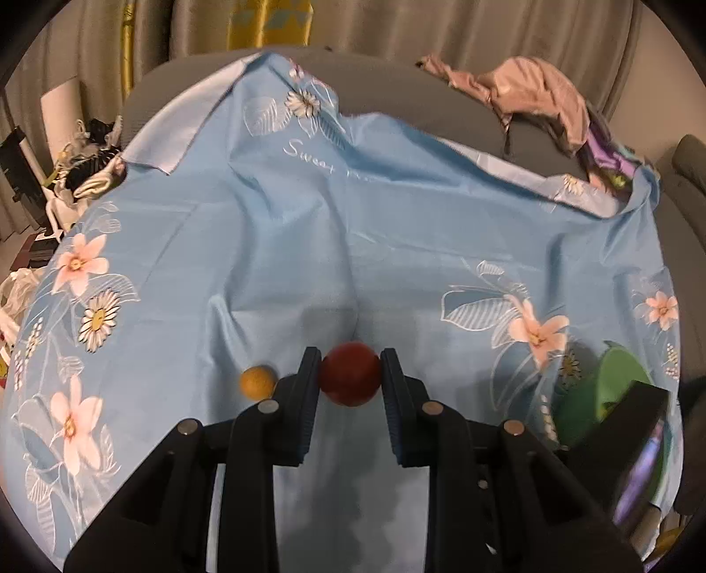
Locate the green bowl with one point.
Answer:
(617, 383)

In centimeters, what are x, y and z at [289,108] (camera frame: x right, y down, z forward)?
(-10.0, -27.8, 34.3)

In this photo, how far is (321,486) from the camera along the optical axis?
15.4 centimetres

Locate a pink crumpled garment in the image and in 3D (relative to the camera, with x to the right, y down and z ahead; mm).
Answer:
(528, 92), at (346, -387, 343)

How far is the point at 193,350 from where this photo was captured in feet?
0.643

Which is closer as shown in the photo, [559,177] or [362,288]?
[362,288]

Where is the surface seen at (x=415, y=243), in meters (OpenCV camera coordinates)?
(0.077, -0.056, 0.327)

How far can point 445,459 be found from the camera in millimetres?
56

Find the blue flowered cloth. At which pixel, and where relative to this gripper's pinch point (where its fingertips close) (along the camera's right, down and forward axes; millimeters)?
(309,246), offset (-42, -74, 119)

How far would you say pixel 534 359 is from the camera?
21.7 cm

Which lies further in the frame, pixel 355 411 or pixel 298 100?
pixel 298 100

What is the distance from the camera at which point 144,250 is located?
243 mm

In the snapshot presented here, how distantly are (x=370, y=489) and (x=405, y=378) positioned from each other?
13.0 centimetres

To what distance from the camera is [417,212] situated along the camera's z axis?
378mm

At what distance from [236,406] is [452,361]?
0.186m

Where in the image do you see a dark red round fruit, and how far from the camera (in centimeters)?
[351,374], 10.9 centimeters

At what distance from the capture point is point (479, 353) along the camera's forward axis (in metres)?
0.234

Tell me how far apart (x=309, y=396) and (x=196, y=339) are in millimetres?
166

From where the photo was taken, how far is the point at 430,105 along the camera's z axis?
14.91 inches

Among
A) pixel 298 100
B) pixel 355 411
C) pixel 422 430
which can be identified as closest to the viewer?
pixel 422 430

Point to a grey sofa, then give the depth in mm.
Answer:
(396, 88), 366 mm

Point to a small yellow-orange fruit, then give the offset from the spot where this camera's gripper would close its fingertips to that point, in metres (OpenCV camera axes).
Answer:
(257, 381), offset (-0.068, 0.031, 0.044)

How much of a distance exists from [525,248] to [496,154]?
0.200 meters
